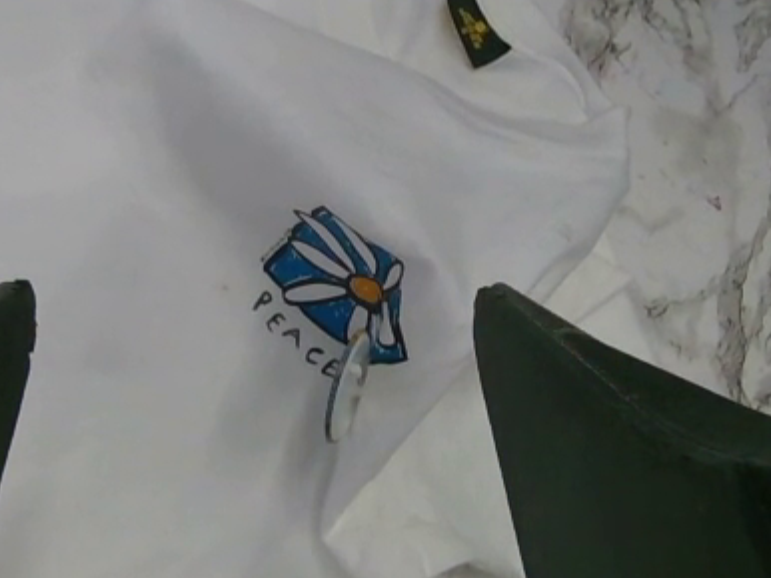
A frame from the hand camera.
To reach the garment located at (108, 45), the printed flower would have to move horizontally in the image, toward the left.
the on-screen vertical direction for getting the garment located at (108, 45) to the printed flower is down
